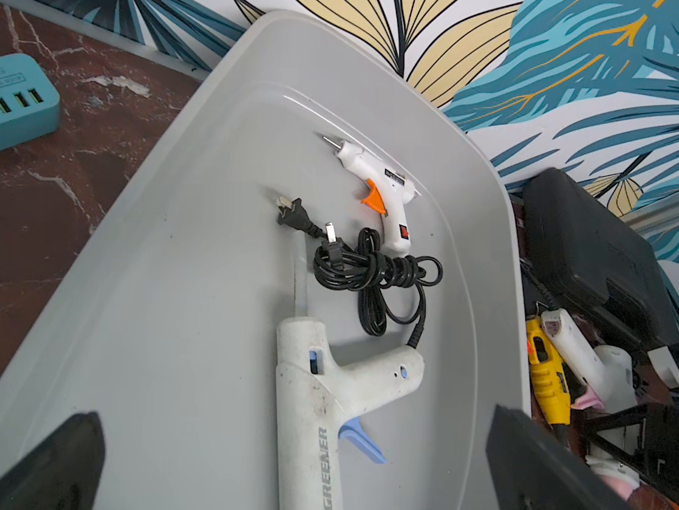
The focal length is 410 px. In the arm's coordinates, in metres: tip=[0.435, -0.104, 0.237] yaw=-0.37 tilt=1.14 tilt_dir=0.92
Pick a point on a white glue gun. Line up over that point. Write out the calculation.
White glue gun: pixel (326, 394)
Where the gripper would land: (113, 466)
Offset right in the picture ≈ 0.126 m
Offset up in the picture ≈ 0.041 m
Picture right, in the arm's axes = (cos(yaw), sin(yaw)) = (cos(-0.37), sin(-0.37)) = (0.932, -0.362)
Picture up, in the arm's axes = (-sin(yaw), cos(yaw)) = (0.362, 0.932)
Move = offset right × picture right + offset up × picture up = 0.126 × (0.932, -0.362) + 0.041 × (0.362, 0.932) = (0.132, -0.007) m
Target = tip + move = (0.435, -0.104) + (0.132, -0.007) = (0.567, -0.111) m
Distance to move = √(0.132² + (-0.007)²) = 0.132 m
Already lined up (within 0.02 m)? 0.132 ≥ 0.02, so no
